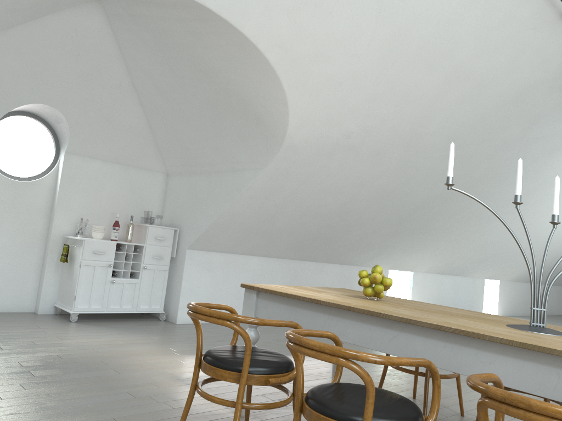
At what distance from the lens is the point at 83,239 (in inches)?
211

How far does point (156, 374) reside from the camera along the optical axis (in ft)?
12.0

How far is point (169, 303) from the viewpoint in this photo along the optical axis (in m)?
6.09

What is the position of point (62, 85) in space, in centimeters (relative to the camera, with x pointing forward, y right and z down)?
(506, -228, -115)

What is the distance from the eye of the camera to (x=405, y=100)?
498 centimetres

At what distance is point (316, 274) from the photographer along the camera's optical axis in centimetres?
762

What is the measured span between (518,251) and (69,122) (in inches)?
374

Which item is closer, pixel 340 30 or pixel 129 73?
pixel 340 30

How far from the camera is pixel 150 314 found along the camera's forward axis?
6351 millimetres

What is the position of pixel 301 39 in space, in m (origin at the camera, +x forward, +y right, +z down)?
(3.89, 0.16, -1.25)

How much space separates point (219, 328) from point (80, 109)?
119 inches

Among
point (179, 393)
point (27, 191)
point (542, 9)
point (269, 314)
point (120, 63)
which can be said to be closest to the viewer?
point (269, 314)

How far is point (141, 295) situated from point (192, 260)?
2.42 ft

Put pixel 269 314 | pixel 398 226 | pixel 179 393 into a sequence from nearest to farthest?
pixel 269 314 < pixel 179 393 < pixel 398 226

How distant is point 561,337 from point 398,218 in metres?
5.23

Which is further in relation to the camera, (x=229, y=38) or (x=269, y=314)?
(x=229, y=38)

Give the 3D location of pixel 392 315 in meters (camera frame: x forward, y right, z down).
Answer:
(2.25, 0.52, 0.55)

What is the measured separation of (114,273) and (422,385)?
3.55 metres

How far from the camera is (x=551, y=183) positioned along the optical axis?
26.6 feet

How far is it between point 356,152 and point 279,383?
357 cm

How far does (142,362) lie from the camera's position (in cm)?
396

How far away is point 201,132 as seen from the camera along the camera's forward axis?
547cm

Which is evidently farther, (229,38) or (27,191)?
(27,191)
